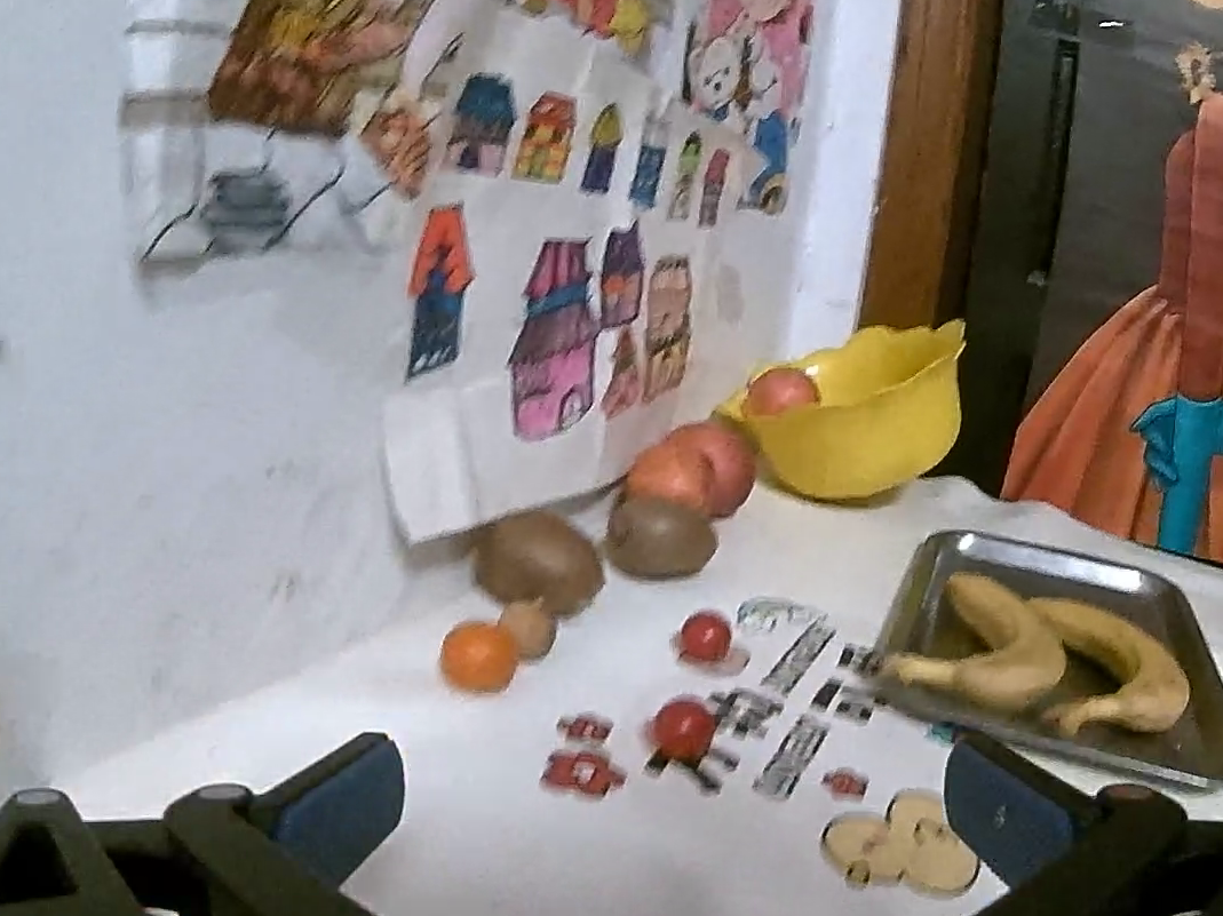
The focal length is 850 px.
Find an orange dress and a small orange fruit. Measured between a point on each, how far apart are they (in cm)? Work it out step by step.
Orange dress: pixel (1191, 339), depth ≈ 94.4 cm
Small orange fruit: pixel (479, 659), depth ≈ 34.4 cm
Difference in the image plane ≈ 82.2 cm
Depth difference = 94.4 - 34.4 = 60.0 cm
Total distance = √(difference in the image plane² + depth difference²) = √(82.2² + 60.0²) = 101.8 cm
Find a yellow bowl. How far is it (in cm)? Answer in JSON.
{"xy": [880, 427], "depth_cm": 62.8}
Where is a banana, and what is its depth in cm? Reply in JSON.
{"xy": [1153, 690], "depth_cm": 37.7}
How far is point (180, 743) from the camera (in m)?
0.272
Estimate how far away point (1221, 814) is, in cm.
31.8
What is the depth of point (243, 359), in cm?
28.1
